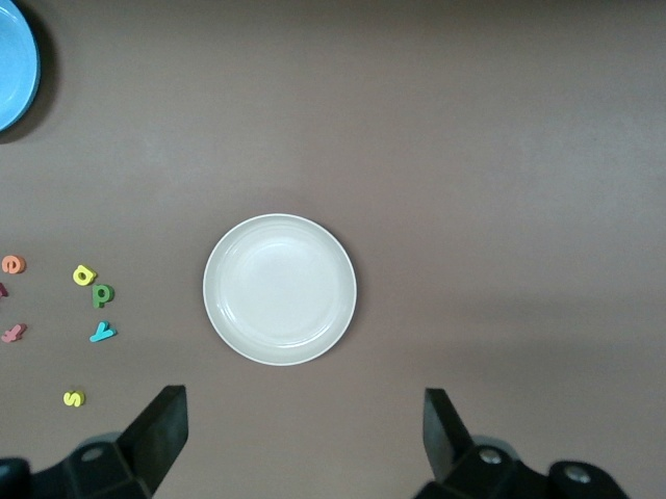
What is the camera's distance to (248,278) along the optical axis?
537mm

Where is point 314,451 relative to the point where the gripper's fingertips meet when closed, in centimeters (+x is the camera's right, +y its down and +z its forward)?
(-1.8, 22.1, 39.6)

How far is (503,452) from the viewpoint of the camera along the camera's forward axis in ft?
0.34

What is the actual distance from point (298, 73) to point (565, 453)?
618mm

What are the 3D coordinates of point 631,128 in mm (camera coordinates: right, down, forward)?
(370, -154, 499)

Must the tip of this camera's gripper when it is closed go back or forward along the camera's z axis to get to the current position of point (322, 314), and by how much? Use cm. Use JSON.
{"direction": "forward", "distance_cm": 37.1}

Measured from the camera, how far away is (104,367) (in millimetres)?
563

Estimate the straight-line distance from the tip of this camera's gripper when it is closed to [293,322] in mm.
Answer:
380

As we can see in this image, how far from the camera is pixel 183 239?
540 mm

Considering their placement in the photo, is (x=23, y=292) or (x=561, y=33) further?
(x=23, y=292)

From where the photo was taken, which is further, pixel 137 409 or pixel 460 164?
pixel 137 409

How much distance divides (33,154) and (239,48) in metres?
0.31

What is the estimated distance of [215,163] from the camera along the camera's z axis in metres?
0.53

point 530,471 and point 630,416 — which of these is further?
point 630,416

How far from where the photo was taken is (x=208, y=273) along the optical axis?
0.52 meters

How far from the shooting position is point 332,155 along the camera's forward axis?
0.52m

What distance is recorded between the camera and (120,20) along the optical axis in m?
0.52

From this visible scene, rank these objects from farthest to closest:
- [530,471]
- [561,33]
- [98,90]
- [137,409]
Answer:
1. [137,409]
2. [98,90]
3. [561,33]
4. [530,471]

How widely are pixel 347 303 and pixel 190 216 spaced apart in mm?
237

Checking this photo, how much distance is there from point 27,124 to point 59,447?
1.502ft

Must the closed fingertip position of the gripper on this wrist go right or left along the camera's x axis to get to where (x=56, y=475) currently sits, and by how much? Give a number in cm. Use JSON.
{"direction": "left", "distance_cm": 6.1}

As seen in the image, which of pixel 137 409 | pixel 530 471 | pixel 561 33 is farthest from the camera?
pixel 137 409

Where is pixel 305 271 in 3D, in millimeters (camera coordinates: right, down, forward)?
(-40, 27, 532)

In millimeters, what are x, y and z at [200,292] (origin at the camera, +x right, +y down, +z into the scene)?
(-184, 56, 546)

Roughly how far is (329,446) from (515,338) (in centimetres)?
29.4

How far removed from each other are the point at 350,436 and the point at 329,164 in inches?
14.58

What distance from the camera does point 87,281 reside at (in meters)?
0.55
